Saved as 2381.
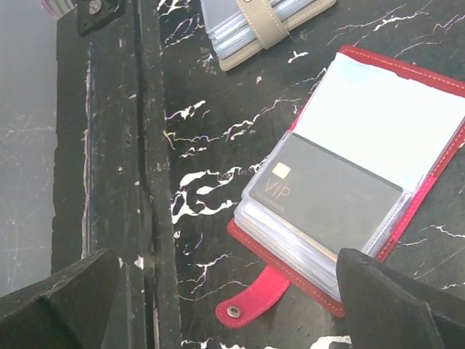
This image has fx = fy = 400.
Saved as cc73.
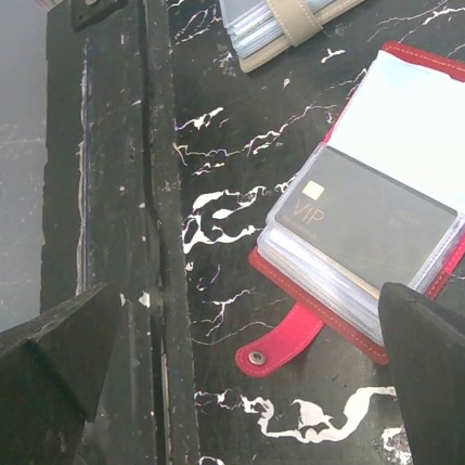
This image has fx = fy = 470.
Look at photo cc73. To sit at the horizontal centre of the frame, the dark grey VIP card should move left.
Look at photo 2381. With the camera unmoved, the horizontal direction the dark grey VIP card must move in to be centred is left.
